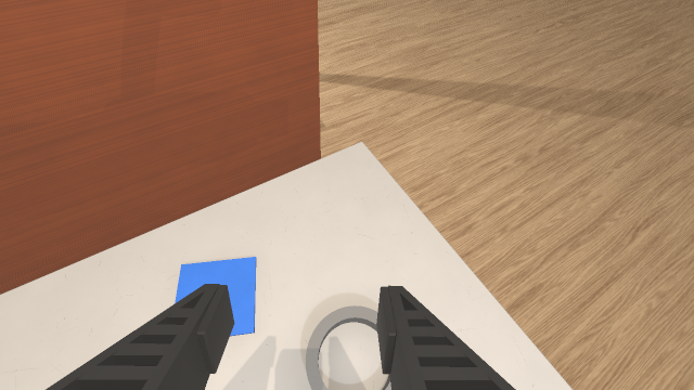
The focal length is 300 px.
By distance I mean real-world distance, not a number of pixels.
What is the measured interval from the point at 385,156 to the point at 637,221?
45.88 inches

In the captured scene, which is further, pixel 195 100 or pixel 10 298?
pixel 195 100

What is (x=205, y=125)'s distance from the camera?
1.679ft

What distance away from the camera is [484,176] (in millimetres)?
1468

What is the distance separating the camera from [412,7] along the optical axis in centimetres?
237.1

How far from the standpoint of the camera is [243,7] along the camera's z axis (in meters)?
0.41

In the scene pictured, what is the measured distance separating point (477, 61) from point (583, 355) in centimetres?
172.8

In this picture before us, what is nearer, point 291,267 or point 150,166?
point 291,267

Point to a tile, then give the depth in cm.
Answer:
(238, 286), 35.4 cm

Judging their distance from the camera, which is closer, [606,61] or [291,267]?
[291,267]

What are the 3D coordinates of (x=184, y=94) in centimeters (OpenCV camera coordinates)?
(-24.2, -15.0, 45.5)

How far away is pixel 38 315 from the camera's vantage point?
1.079 ft

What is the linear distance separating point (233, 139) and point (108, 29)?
0.789 feet

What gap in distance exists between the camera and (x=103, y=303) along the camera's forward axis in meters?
0.34

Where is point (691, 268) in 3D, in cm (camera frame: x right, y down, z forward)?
(142.2, 30.2, 125.9)

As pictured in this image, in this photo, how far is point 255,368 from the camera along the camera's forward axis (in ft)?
1.03

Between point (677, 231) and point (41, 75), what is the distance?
82.65 inches

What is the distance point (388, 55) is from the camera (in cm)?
198.4
